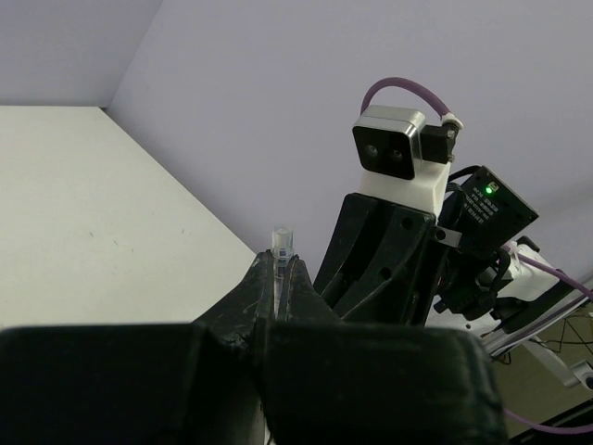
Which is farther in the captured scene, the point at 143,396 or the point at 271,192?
the point at 271,192

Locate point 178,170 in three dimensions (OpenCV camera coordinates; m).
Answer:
(-0.281, -0.133, 0.865)

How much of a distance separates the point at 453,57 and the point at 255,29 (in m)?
0.38

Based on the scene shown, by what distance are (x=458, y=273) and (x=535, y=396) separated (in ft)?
10.46

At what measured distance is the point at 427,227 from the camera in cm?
21.7

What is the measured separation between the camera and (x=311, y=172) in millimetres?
776

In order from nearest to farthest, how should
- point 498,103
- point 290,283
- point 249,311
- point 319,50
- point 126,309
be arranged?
point 249,311, point 290,283, point 126,309, point 498,103, point 319,50

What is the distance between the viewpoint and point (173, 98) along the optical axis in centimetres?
81.6

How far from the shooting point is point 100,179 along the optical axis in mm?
662

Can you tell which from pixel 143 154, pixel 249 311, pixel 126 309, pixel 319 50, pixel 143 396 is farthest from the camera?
pixel 143 154

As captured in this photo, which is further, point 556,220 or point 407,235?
point 556,220

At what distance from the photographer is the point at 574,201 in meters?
0.65

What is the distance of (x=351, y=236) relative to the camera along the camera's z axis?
22.9 centimetres

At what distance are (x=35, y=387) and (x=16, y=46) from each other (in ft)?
2.53

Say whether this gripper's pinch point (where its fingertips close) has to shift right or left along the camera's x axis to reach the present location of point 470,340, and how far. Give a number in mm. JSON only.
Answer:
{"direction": "right", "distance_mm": 22}

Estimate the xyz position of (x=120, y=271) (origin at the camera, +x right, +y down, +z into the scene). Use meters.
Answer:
(-0.265, 0.068, 0.546)

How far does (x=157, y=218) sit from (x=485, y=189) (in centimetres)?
58.6

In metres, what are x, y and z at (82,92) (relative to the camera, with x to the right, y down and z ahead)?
(-0.459, -0.287, 0.774)

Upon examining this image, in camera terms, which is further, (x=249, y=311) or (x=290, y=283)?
(x=290, y=283)

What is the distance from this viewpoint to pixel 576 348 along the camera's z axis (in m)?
0.79

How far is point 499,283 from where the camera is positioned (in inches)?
13.46

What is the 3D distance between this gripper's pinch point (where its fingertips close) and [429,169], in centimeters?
13.7

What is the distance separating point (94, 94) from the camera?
803 millimetres

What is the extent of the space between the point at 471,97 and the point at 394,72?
0.14m

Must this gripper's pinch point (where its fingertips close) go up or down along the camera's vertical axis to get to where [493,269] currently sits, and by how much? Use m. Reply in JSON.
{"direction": "down", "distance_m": 0.025}

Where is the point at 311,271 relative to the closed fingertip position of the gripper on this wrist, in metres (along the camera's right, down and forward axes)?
(0.041, 0.088, 0.695)

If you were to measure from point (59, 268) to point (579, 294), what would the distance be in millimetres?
878
